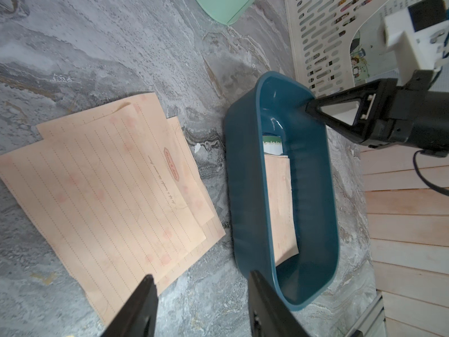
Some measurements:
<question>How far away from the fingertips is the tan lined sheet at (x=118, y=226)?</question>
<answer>9.8 centimetres</answer>
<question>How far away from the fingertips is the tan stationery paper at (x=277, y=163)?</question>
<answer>22.7 centimetres</answer>
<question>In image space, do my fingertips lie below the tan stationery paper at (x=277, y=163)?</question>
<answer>yes</answer>
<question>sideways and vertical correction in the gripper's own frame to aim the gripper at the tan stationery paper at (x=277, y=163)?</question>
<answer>11.2 centimetres right / 2.8 centimetres down</answer>
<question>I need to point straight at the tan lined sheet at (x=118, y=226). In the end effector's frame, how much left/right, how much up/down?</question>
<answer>7.2 centimetres left / 2.3 centimetres down</answer>
